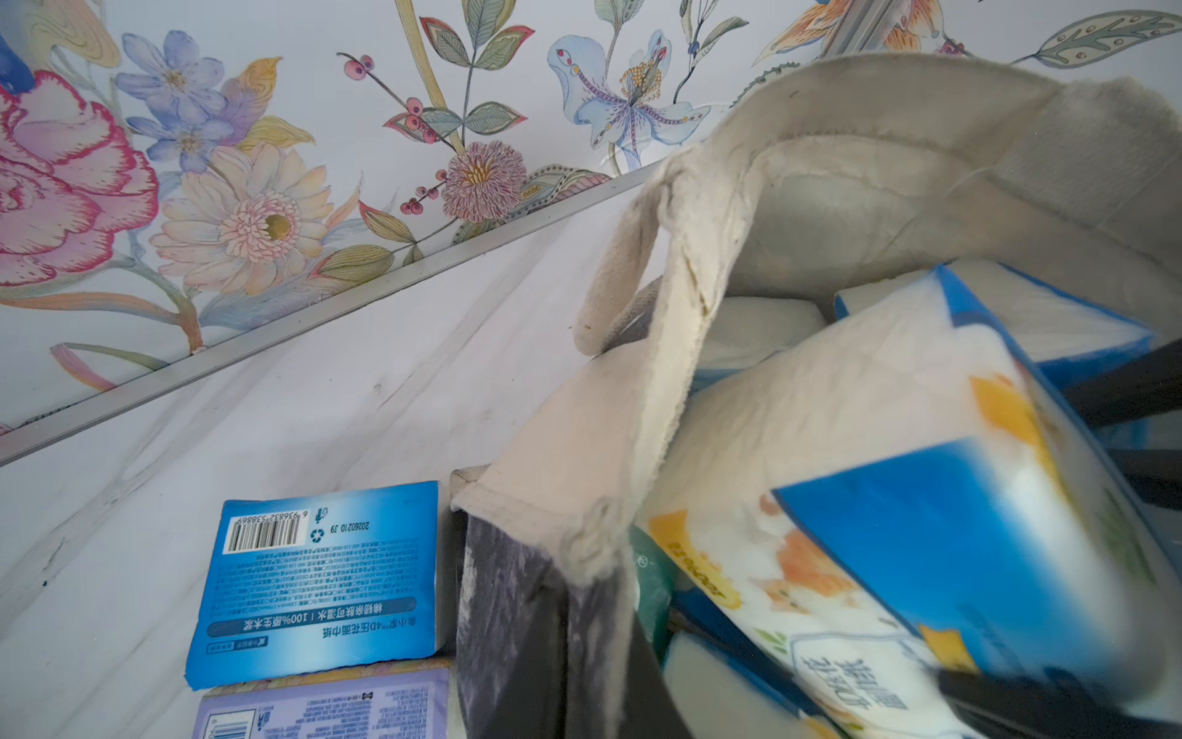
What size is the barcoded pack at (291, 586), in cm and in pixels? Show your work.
Physical size: about 12.9 cm
Edges: (203, 595), (435, 573)
Size in pixels = sqrt((435 - 203)^2 + (595 - 573)^2) = 233 px
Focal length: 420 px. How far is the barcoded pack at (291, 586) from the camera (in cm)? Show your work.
Distance from the camera = focal length * physical size / size in pixels = 420 * 12.9 / 233 = 23.3 cm
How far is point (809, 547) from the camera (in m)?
0.106
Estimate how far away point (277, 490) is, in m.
0.322
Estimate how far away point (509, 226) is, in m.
0.454
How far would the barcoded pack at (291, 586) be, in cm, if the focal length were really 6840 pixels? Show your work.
Distance from the camera = focal length * physical size / size in pixels = 6840 * 12.9 / 233 = 378.7 cm
